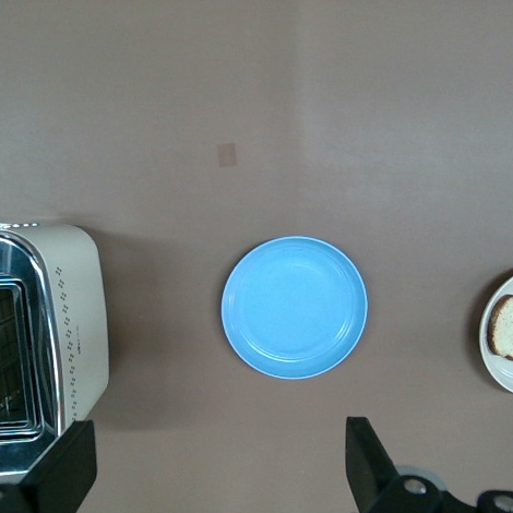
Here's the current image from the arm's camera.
Q1. Are the gripper's fingertips right or left of the blue plate located at (294, 297) from this viewpoint?
A1. left

Q2. In the picture, would the toaster be moved right or left to get to the blue plate located at (294, 297)?
A2. right

Q3. Down or up — which way should the gripper shift in the frame to retreat from the toaster?
A3. down

Q4. Okay, so there's the toaster. Is the blue plate located at (294, 297) closer to the camera than that, or farther?
A4. farther

